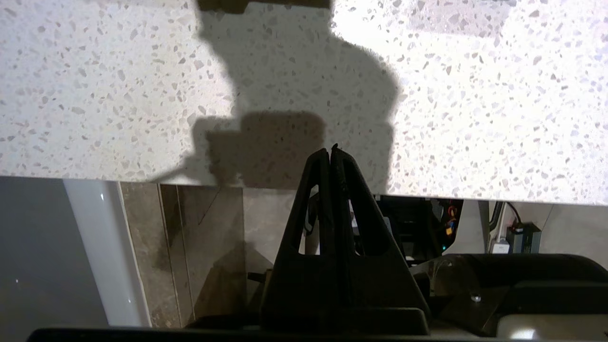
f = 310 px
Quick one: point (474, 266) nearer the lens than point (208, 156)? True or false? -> False.
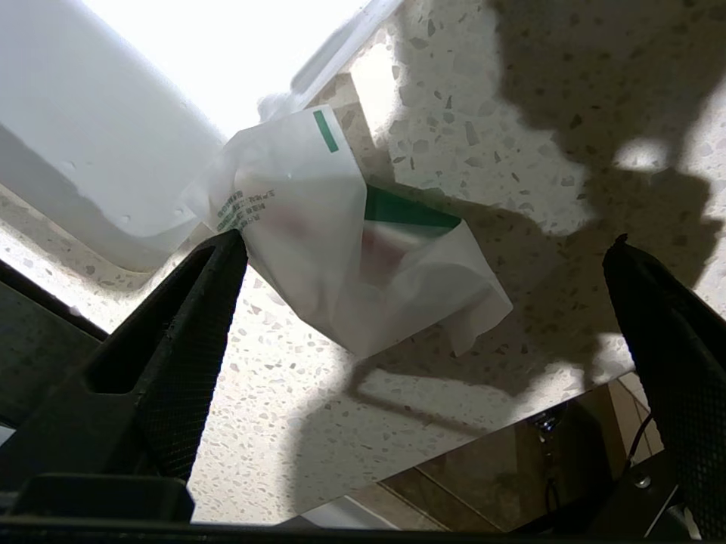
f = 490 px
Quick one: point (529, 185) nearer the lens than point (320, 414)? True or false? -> True.
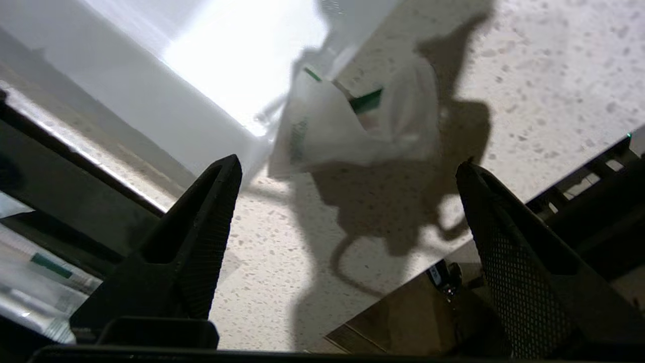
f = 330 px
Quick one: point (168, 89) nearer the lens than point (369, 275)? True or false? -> False.
